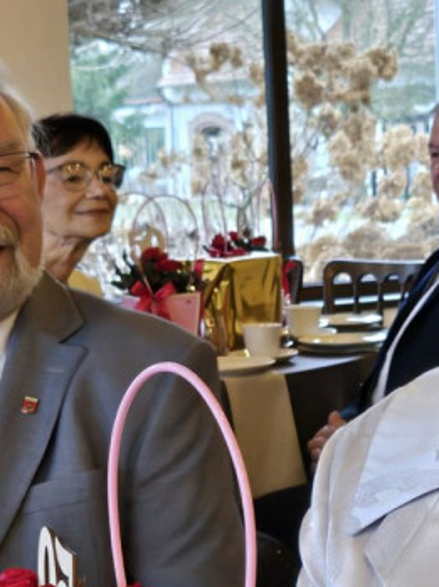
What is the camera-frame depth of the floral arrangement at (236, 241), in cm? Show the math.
Opposite edges: (206, 249), (265, 237)
True size across the view ≈ 20.0 cm
Size in pixels = √((265 - 206)² + (249 - 237)²) = 60 px
Focal length ≈ 1440 px
Depth = focal length × true size / size in pixels = 1440 × 20.0 / 60 = 480.0 cm
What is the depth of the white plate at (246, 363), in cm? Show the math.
Opposite edges: (217, 364), (276, 361)
True size across the view ≈ 15.0 cm
Size in pixels = √((276 - 217)² + (364 - 361)²) = 59 px
Depth = focal length × true size / size in pixels = 1440 × 15.0 / 59 = 366.1 cm
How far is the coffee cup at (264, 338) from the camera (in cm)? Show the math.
Opposite edges: (243, 340), (281, 340)
True size across the view ≈ 10.6 cm
Size in pixels = 281 - 243 = 38 px
Depth = focal length × true size / size in pixels = 1440 × 10.6 / 38 = 401.7 cm
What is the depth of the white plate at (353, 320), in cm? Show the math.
Opposite edges: (325, 321), (382, 321)
True size across the view ≈ 18.8 cm
Size in pixels = 382 - 325 = 57 px
Depth = focal length × true size / size in pixels = 1440 × 18.8 / 57 = 474.9 cm
